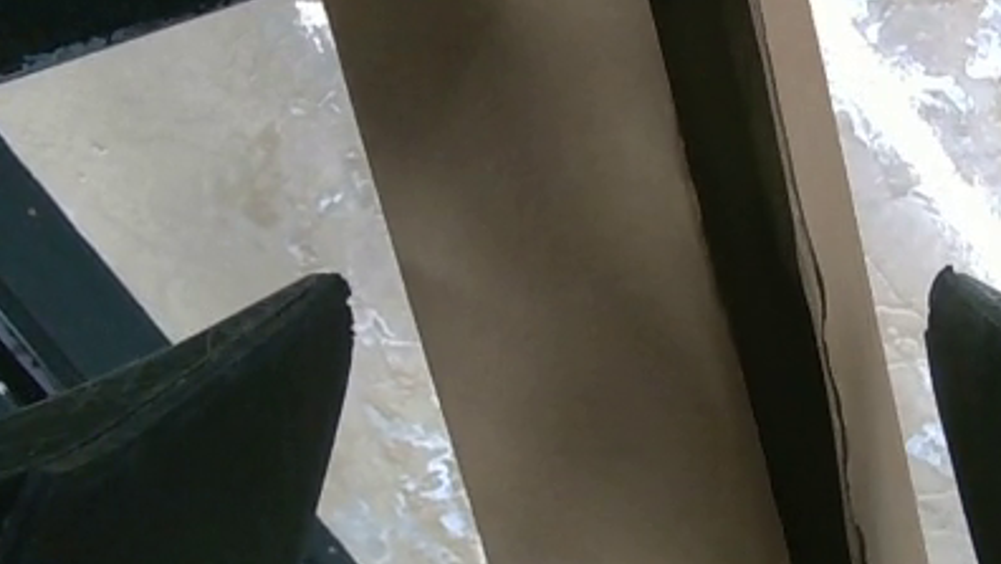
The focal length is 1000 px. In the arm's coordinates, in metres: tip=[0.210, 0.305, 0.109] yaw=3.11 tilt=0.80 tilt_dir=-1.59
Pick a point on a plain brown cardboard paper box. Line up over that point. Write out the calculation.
Plain brown cardboard paper box: pixel (554, 117)
Spot straight below the gripper: (636, 278)
Error right in the image ≈ -0.013 m
Error up in the image ≈ 0.025 m
Image right, in the arm's axes = (cos(yaw), sin(yaw)) = (cos(3.11), sin(3.11)) = (-1.000, 0.032)
Image up, in the arm's axes = (-sin(yaw), cos(yaw)) = (-0.032, -1.000)
Move = error right * image right + error up * image up = -0.013 * (-1.000, 0.032) + 0.025 * (-0.032, -1.000) = (0.012, -0.025) m
Goal = tip + move = (0.210, 0.305) + (0.012, -0.025) = (0.222, 0.280) m
Length of the move = sqrt(0.012^2 + (-0.025)^2) = 0.028 m
Lined up before moving (within 0.02 m)? 0.028 >= 0.02, so no
